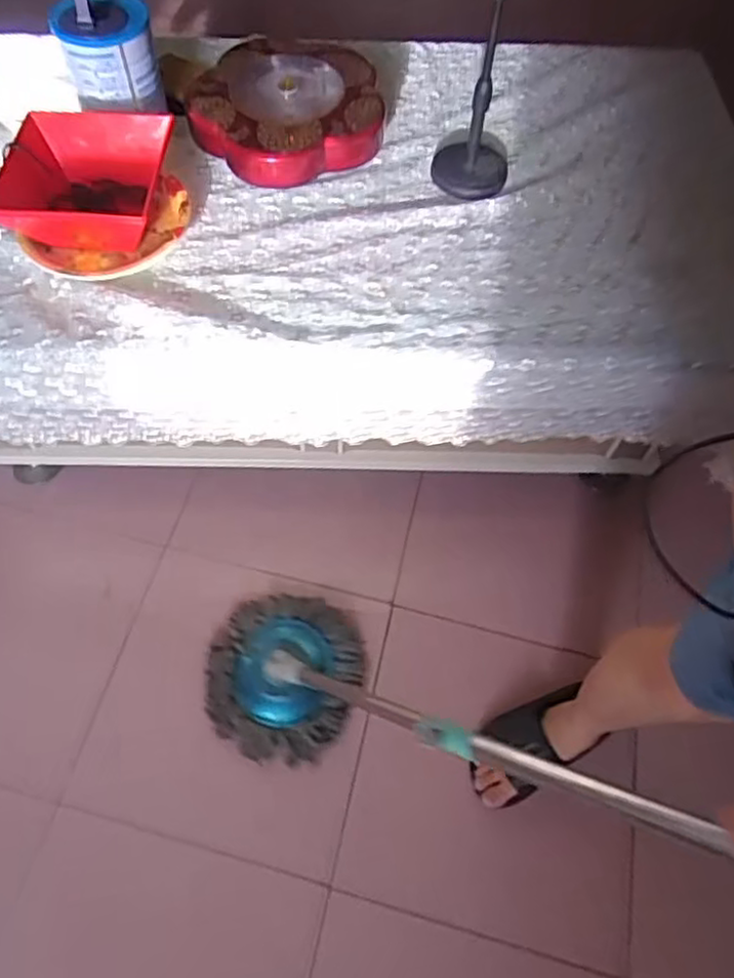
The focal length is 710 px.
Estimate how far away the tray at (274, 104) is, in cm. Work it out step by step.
Edges: (185, 113), (386, 113)
Actual size ≈ 29.8 cm
Size in the image = 386 − 185 = 201 px
Depth = focal length × actual size / size in the image = 710 × 29.8 / 201 = 105.3 cm
